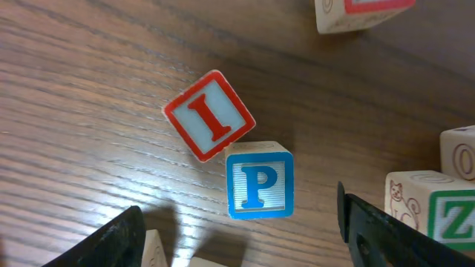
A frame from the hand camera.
The approach-axis offset between the TCP and the wooden cube at column 344, row 15 is 4.2 centimeters.
Compared with the jaws, the wooden cube at column 344, row 15 is off to the right.
In the gripper's camera frame, the direction toward the wooden cube at column 344, row 15 is up.
